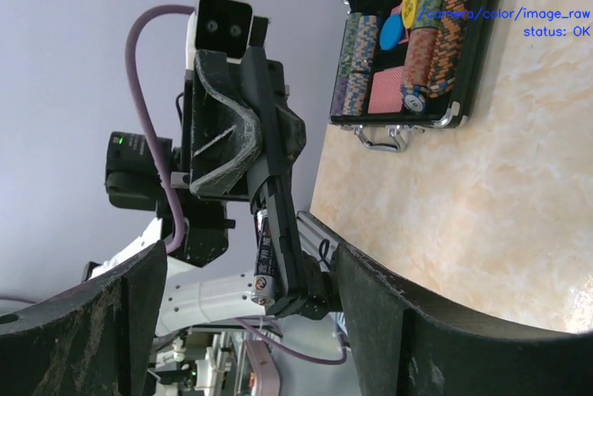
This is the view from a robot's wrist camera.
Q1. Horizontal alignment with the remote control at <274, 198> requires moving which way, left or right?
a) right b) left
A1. a

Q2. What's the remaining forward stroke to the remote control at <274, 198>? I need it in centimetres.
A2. 2.1 cm

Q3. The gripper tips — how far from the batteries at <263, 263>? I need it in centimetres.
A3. 0.8 cm

